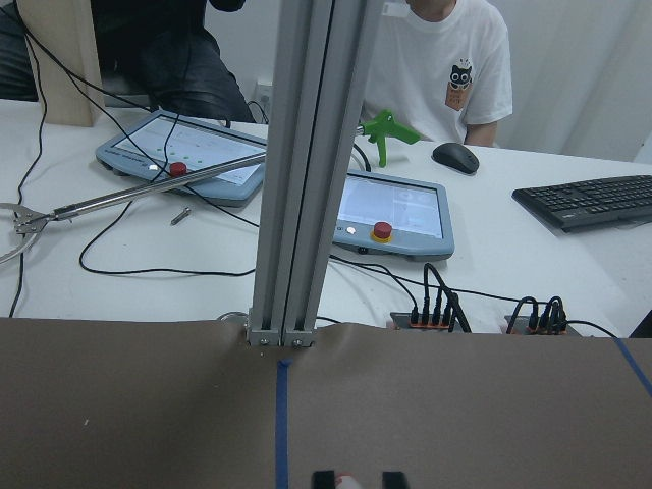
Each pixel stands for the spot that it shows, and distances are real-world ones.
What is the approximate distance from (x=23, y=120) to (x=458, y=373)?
94.5 centimetres

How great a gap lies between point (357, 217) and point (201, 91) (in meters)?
0.549

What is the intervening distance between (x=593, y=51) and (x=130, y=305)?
2.129m

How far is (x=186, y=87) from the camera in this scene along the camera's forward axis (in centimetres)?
110.5

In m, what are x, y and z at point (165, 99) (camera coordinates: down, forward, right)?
(-0.354, 1.137, -0.386)

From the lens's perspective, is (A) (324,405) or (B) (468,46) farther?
(B) (468,46)

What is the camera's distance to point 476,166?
104.9cm

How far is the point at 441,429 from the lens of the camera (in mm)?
435

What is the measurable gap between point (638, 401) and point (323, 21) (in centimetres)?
49.1

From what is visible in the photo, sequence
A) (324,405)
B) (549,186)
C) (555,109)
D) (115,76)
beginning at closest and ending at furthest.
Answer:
1. (324,405)
2. (549,186)
3. (115,76)
4. (555,109)

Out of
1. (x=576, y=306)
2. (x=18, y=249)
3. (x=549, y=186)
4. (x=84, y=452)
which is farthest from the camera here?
(x=549, y=186)

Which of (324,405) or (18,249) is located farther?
(18,249)

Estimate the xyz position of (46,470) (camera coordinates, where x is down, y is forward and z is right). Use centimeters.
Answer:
(16.9, 35.4, -21.1)

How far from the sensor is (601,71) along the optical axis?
2.018 m

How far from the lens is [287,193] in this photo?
0.363 metres

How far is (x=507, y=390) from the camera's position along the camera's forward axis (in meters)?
0.480

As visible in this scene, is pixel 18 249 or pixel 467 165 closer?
pixel 18 249

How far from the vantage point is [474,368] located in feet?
1.625

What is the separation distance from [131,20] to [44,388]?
1.004 meters

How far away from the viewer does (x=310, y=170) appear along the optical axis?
1.156 ft

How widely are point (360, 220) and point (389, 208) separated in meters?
0.072

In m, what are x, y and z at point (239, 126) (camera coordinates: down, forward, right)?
(-0.268, 1.058, -0.192)

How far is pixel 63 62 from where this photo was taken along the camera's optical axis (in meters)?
0.881
